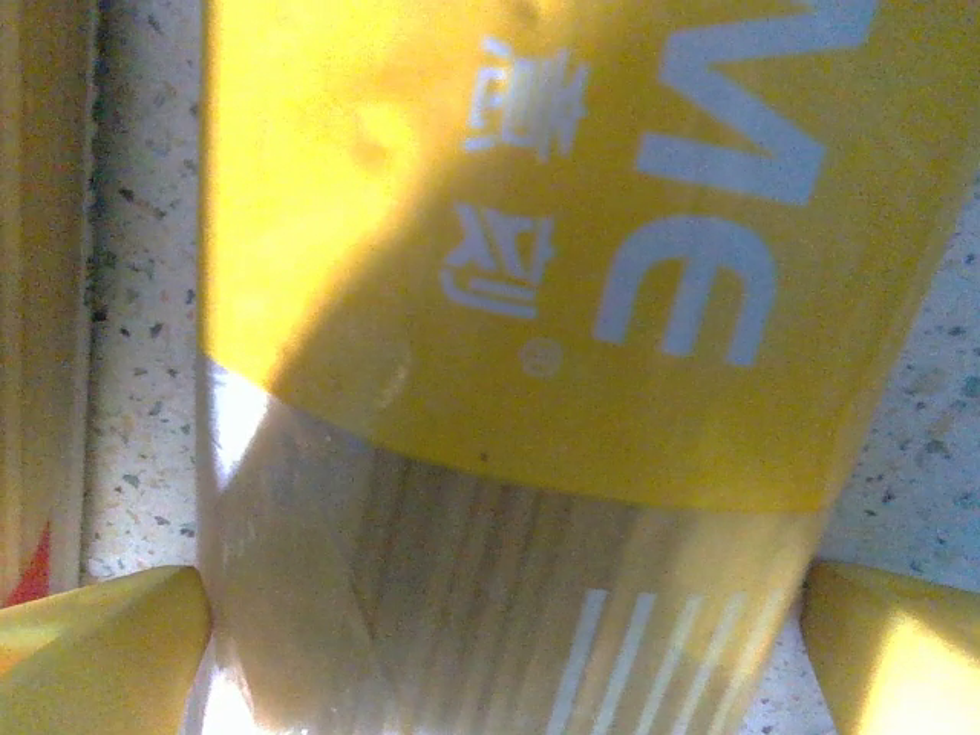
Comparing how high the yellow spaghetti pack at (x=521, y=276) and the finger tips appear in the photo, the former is higher.
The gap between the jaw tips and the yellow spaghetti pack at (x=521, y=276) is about 5.6 cm.
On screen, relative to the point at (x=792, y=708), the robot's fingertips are higher.
